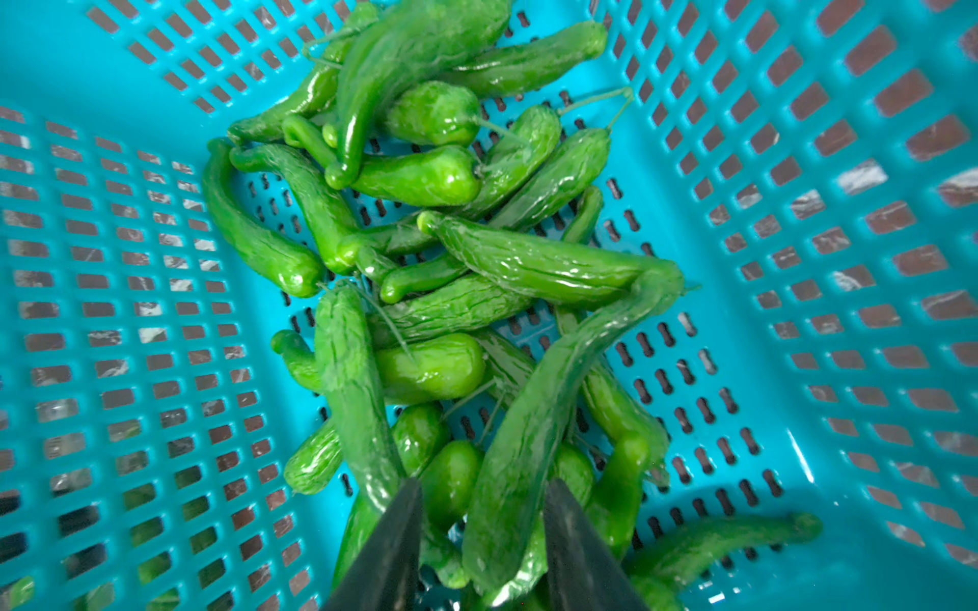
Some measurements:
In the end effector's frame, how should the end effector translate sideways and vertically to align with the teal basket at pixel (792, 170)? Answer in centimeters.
9.4 centimetres to the right and 7.4 centimetres up

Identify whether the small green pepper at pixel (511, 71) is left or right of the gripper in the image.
right

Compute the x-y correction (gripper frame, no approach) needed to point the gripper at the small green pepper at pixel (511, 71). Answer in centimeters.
1.2 centimetres to the right and 10.5 centimetres up

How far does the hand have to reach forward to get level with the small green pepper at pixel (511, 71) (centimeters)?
approximately 11.5 centimetres

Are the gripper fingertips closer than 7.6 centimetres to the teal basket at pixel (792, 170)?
no

